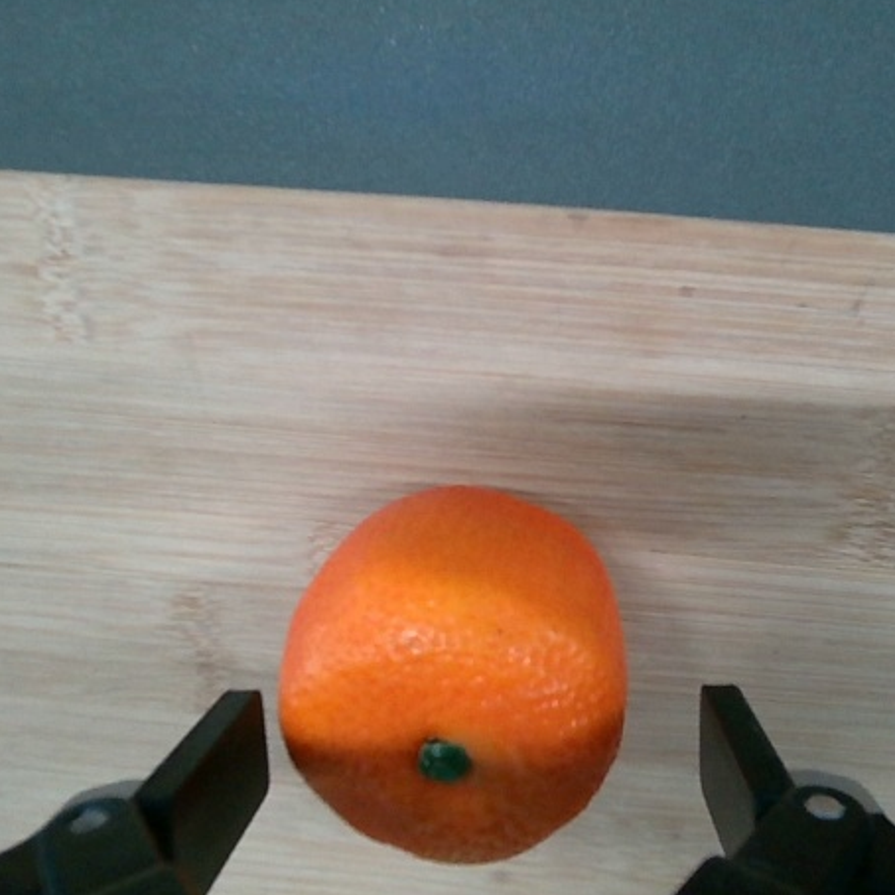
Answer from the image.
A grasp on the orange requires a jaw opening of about 6.3 cm.
